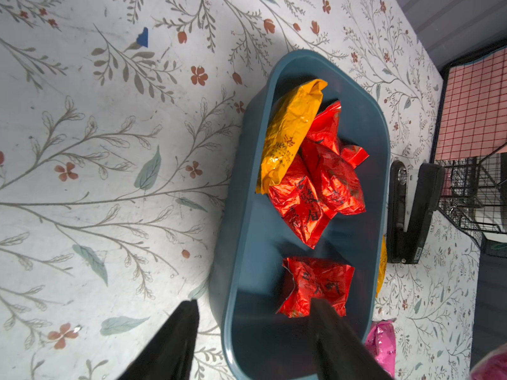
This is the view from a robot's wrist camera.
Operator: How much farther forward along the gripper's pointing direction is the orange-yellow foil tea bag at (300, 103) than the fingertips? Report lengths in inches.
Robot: 4.7 inches from the fingertips.
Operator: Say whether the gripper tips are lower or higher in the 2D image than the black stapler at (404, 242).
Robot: The gripper tips are lower in the 2D image.
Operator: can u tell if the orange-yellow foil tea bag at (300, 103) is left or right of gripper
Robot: Going by the photo, right.
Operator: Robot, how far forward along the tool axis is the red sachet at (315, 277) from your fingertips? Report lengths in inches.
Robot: 3.4 inches forward.
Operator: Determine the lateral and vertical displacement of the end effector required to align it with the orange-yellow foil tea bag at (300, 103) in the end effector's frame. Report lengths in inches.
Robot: Go 1.6 inches right and 2.7 inches up.
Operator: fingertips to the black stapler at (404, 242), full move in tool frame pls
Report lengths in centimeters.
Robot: It's 24.0 centimeters right, 13.0 centimeters down and 19.9 centimeters forward in the gripper's frame.
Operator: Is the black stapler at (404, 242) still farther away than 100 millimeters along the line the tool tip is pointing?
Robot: Yep
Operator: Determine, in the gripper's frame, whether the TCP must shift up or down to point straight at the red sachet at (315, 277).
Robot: For pointing at the red sachet at (315, 277), the required vertical shift in the gripper's frame is down.
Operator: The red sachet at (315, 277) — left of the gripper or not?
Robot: Nope
